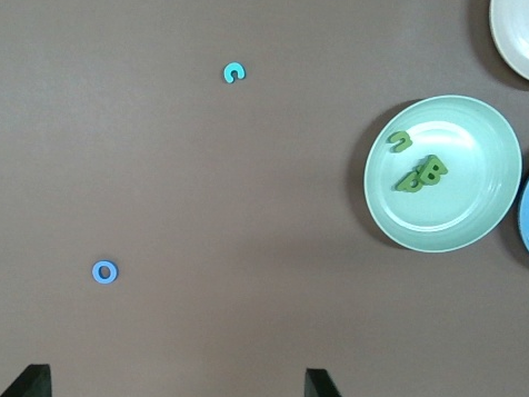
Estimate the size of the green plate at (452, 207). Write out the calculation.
Actual size ≈ 19.4 cm
Edge pixels: (365, 173), (520, 173)
Apparent size = 520 - 365 = 155 px
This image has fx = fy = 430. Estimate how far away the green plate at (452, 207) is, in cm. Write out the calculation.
Distance = focal length · actual size / apparent size = 430 · 19.4 / 155 = 53.8 cm
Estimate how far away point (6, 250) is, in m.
0.590
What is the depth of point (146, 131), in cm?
55.6
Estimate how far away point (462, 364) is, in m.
0.622
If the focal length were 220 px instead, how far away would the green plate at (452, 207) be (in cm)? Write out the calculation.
Distance = focal length · actual size / apparent size = 220 · 19.4 / 155 = 27.5 cm
